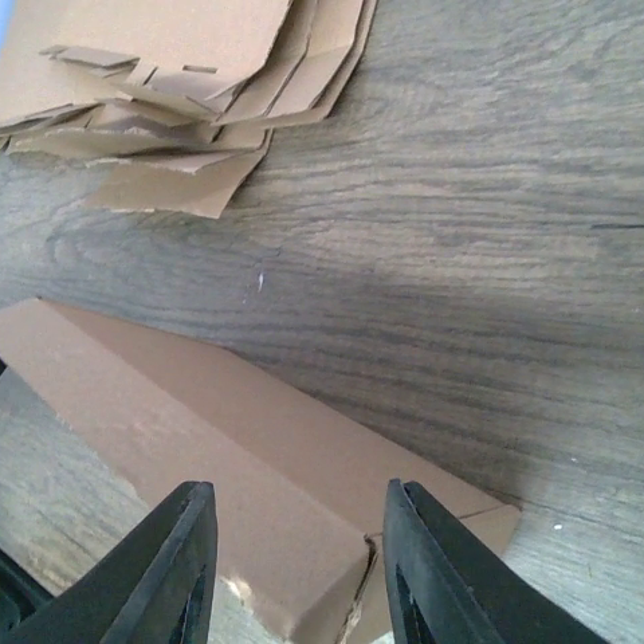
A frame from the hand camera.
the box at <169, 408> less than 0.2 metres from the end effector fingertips yes
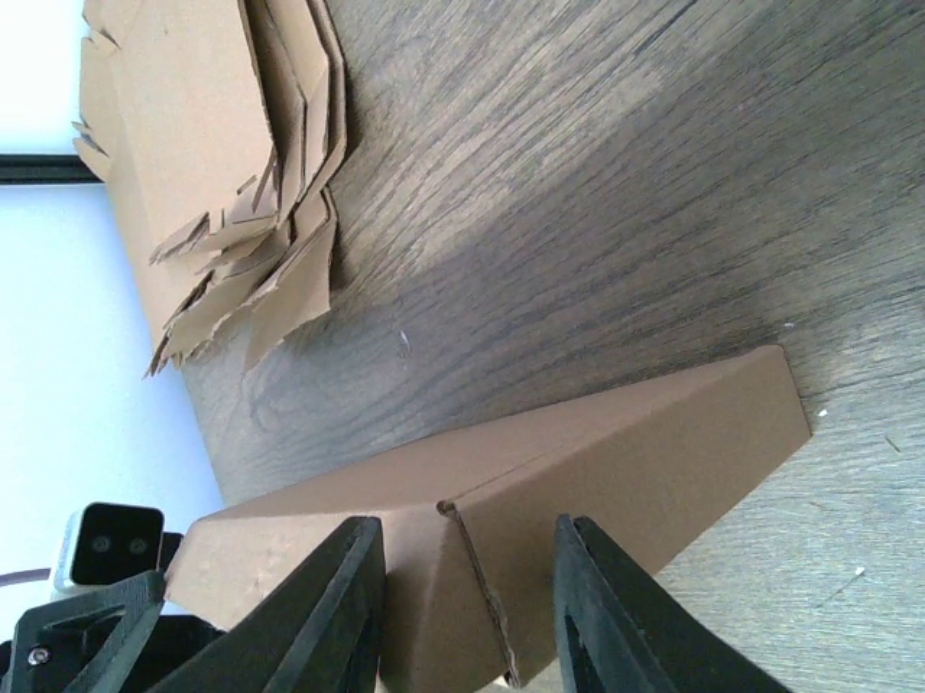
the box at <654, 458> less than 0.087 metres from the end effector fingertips yes
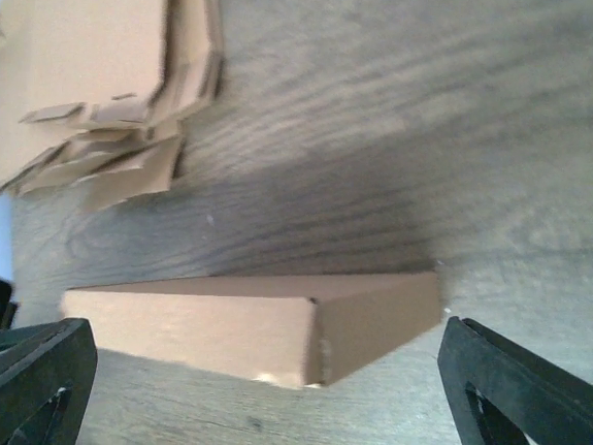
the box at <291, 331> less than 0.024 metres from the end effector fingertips no
